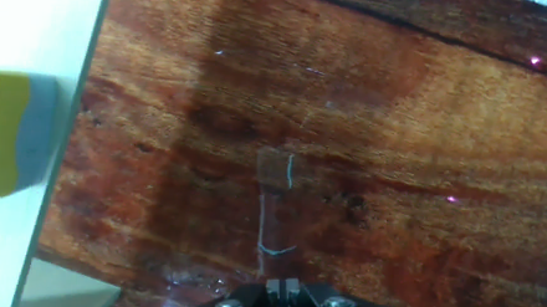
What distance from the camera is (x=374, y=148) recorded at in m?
0.59

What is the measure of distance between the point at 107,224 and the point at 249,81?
219 millimetres

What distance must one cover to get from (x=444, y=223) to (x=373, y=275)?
0.09 m

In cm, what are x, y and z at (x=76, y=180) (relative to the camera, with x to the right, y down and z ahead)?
(-21.3, 2.9, 62.0)

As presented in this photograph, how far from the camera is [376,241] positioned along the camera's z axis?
1.959 feet

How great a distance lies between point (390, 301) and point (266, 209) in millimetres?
165

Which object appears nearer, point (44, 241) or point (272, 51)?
point (272, 51)

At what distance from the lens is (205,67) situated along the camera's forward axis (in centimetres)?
59.5

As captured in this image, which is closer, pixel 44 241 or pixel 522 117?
pixel 522 117

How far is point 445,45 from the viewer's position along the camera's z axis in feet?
1.87

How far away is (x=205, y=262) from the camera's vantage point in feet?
2.02

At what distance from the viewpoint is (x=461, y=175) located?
0.58 metres

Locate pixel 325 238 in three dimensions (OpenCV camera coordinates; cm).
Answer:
(5.5, 9.0, 60.2)

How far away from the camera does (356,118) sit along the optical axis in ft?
1.92

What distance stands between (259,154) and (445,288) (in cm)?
24.4

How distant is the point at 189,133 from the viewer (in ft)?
1.98

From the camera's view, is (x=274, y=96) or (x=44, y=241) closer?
(x=274, y=96)

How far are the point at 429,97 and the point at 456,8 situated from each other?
0.312 ft

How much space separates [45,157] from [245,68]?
284mm

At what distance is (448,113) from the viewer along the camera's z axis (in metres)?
0.58

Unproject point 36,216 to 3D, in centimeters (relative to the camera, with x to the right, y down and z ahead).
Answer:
(-14.4, 3.8, 35.0)
